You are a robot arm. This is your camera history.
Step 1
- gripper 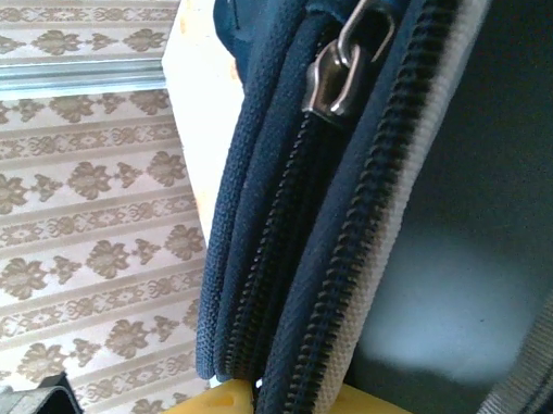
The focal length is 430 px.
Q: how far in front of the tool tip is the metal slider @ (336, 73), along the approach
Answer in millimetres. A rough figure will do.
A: 9
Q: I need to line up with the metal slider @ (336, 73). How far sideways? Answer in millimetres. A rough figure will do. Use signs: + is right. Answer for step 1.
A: +10
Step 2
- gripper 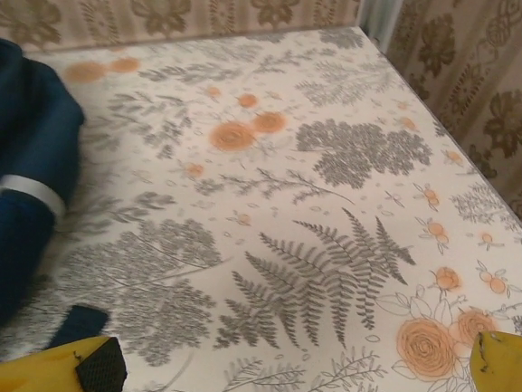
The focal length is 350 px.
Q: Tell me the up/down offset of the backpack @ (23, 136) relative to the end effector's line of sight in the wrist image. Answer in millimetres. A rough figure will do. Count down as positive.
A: -23
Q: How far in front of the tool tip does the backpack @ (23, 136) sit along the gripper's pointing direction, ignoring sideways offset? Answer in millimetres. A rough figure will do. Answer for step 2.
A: 162
